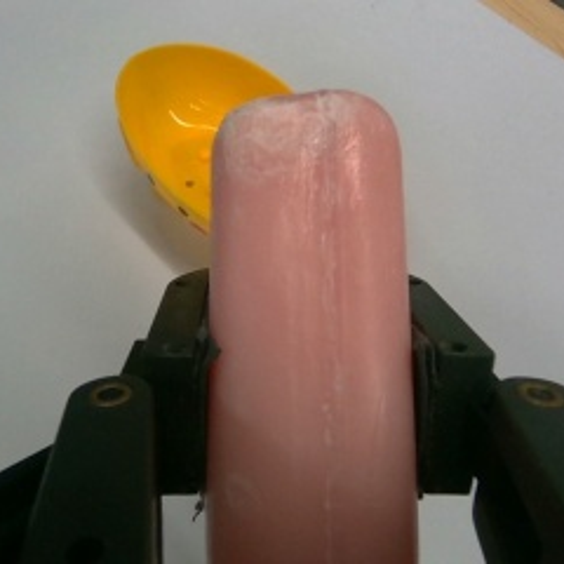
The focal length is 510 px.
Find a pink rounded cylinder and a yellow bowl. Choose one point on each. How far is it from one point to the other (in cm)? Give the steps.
Pink rounded cylinder: pixel (311, 475), depth ≈ 7.1 cm
Yellow bowl: pixel (184, 83), depth ≈ 24.3 cm
Offset across the image ≈ 12.8 cm
Depth offset = 24.3 - 7.1 = 17.2 cm
Total distance = √(offset across the image² + depth offset²) = √(12.8² + 17.2²) = 21.4 cm
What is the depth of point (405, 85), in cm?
29.7
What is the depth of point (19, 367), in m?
0.236
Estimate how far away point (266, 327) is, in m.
0.074
